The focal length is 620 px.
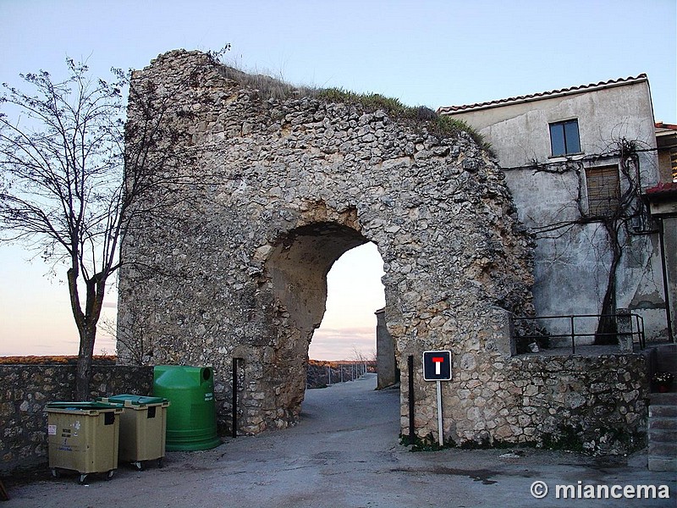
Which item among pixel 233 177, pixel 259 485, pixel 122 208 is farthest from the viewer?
pixel 233 177

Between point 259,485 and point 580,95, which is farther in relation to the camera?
point 580,95

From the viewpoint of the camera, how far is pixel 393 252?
10.5 metres

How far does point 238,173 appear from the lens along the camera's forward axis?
11969mm

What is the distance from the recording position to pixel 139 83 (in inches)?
530

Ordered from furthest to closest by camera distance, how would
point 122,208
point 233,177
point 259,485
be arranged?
point 233,177 → point 122,208 → point 259,485

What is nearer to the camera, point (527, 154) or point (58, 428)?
point (58, 428)

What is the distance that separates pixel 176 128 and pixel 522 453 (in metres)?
8.91

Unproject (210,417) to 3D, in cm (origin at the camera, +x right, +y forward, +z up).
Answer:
(-211, 1020, -269)

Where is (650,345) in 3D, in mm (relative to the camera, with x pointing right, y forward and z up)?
(5486, 10906, -1615)

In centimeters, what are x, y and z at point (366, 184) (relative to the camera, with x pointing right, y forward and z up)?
(50, 1083, 120)

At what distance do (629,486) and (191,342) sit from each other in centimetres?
784

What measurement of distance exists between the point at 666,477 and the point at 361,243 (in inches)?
287

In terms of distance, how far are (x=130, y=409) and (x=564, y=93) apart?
34.5 feet

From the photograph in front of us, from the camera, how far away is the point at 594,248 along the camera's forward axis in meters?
12.3

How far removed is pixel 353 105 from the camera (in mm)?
11336

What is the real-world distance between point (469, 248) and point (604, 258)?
3.81m

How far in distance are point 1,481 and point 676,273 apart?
35.3ft

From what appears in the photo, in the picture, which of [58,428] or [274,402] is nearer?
[58,428]

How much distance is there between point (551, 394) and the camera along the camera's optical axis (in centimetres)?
902

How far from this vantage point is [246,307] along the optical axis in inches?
450

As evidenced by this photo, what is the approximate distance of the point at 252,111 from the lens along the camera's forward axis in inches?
479

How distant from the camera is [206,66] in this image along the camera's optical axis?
12.8m
